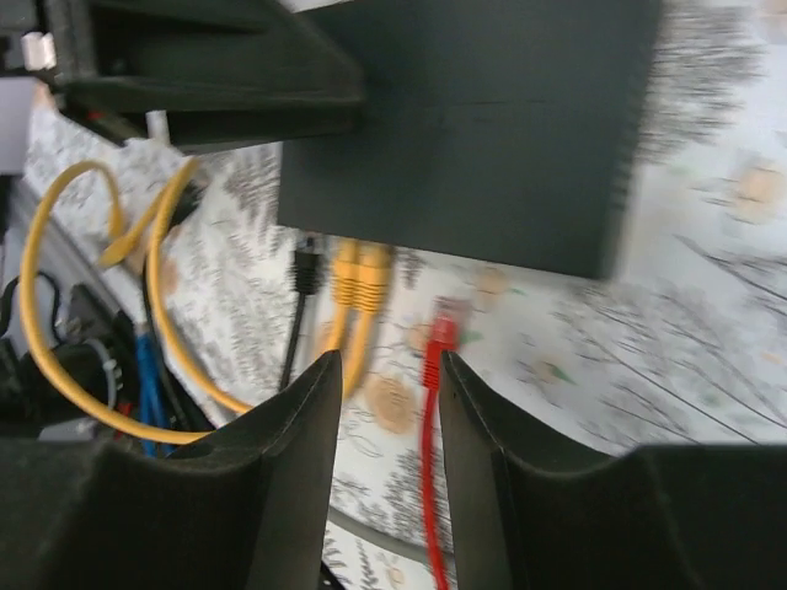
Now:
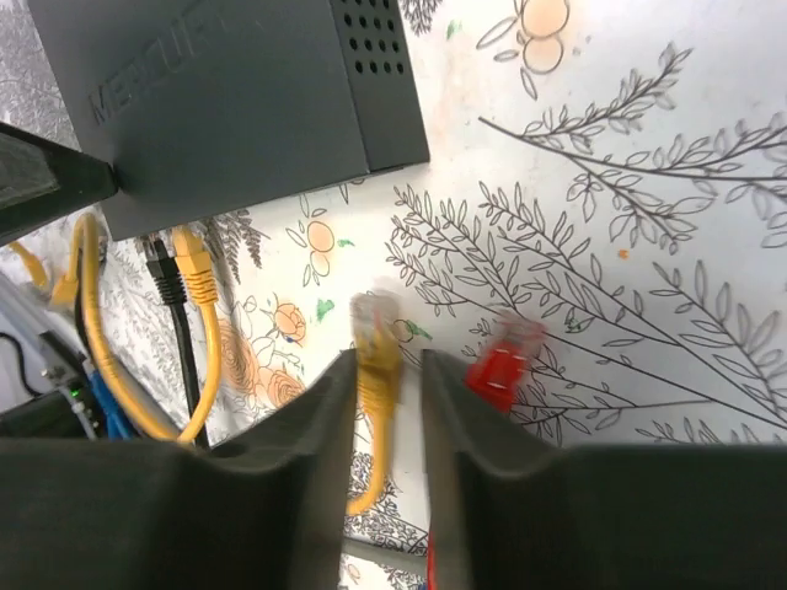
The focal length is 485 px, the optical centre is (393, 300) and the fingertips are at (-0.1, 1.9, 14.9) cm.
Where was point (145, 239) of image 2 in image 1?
[306, 233]
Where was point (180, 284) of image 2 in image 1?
[316, 282]
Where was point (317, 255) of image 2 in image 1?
[483, 294]
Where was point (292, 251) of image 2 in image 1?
[455, 284]
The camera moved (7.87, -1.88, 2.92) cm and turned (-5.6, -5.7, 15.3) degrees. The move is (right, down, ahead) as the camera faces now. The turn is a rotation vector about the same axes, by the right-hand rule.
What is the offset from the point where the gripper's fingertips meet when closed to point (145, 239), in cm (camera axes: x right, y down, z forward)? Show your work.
Match in image 1: (306, 233)
Lens distortion: small
With the camera's turn undone = (306, 233) rotated by (5.6, 5.7, -15.3) degrees = (333, 205)
Parallax in x = 333 - 145 = 188 px
Pixels from centre = 333 - 393 = -60 px
Depth = (focal length * move right - pixels from centre * move ahead) / parallax = (485 * 7.87 - (-60) * 2.92) / 188 = (3816.95 - (-175.2)) / 188 = 3992.15 / 188 = 21.2 cm
Right of the camera = (x - centre x) * depth / focal length = (145 - 393) * 21.2 / 485 = -10.8 cm
Down from the camera = (y - centre y) * depth / focal length = (239 - 300) * 21.2 / 485 = -2.7 cm
From the fingertips = (right, down, depth) - fingertips = (-10.8, -2.7, 21.2) - (-0.1, 1.9, 14.9) = (-10.7, -4.6, 6.3) cm
Is that point where the fingertips would close? no
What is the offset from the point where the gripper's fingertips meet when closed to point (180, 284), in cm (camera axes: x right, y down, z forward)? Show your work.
Match in image 1: (316, 282)
Lens distortion: small
With the camera's turn undone = (316, 282) rotated by (5.6, 5.7, -15.3) degrees = (356, 250)
Parallax in x = 356 - 180 = 176 px
Pixels from centre = 356 - 393 = -37 px
Depth = (focal length * move right - pixels from centre * move ahead) / parallax = (485 * 7.87 - (-37) * 2.92) / 176 = (3816.95 - (-108.04)) / 176 = 3924.99 / 176 = 22.3 cm
Right of the camera = (x - centre x) * depth / focal length = (180 - 393) * 22.3 / 485 = -9.8 cm
Down from the camera = (y - centre y) * depth / focal length = (284 - 300) * 22.3 / 485 = -0.7 cm
From the fingertips = (right, down, depth) - fingertips = (-9.8, -0.7, 22.3) - (-0.1, 1.9, 14.9) = (-9.7, -2.6, 7.4) cm
Is that point where the fingertips would close? no
